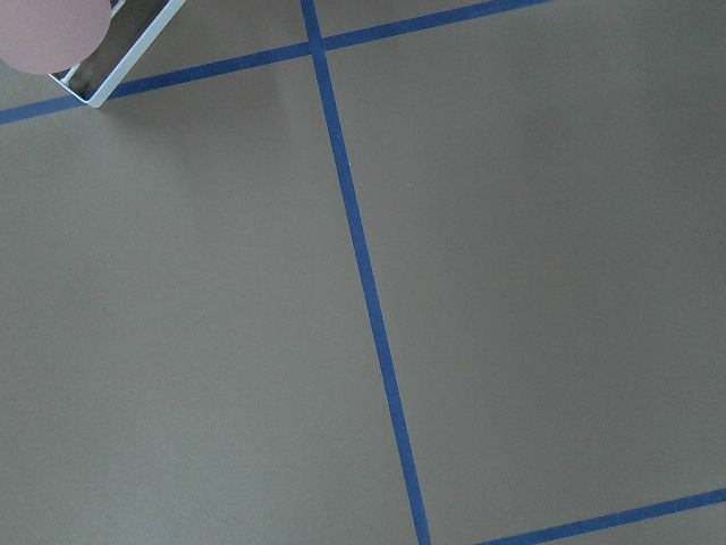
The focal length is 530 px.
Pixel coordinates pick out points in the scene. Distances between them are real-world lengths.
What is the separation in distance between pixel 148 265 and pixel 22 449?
0.566ft

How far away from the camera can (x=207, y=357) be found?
40.2 centimetres

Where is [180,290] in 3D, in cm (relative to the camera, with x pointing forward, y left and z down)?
(40.0, 13.8, 1.1)

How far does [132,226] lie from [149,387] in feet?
0.403

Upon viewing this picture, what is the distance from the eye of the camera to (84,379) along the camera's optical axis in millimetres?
402

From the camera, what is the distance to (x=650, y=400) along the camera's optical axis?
1.325 feet

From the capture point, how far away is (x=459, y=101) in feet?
1.299

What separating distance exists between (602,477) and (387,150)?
0.300 m

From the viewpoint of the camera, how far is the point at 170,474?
1.327 ft

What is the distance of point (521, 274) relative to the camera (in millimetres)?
400

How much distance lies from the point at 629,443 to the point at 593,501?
52mm

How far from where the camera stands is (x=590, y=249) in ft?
1.312

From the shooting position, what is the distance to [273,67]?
1.294 ft

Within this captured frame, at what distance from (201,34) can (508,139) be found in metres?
0.243

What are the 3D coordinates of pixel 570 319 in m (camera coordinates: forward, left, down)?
(0.402, -0.157, 0.033)

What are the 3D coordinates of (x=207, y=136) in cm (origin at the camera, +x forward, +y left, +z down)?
(39.6, 11.7, -10.4)

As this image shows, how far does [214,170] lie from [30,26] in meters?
0.140

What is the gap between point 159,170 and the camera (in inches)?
15.60
